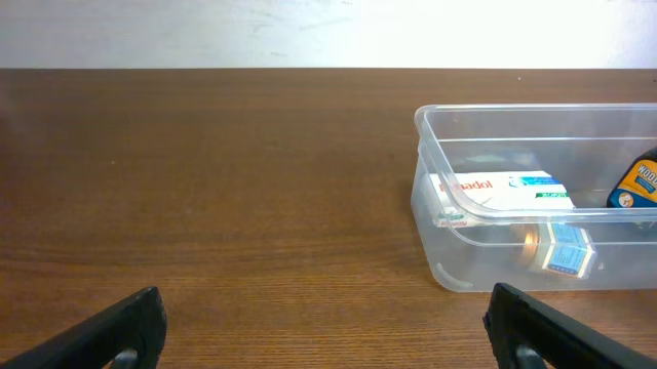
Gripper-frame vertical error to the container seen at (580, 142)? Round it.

down 3 centimeters

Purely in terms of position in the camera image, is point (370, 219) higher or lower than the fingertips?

higher

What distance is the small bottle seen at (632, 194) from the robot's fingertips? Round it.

33 centimeters

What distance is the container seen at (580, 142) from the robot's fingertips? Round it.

33 centimeters

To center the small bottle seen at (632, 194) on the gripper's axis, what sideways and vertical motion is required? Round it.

right 27 centimeters and down 6 centimeters

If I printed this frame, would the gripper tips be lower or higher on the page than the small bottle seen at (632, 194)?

lower

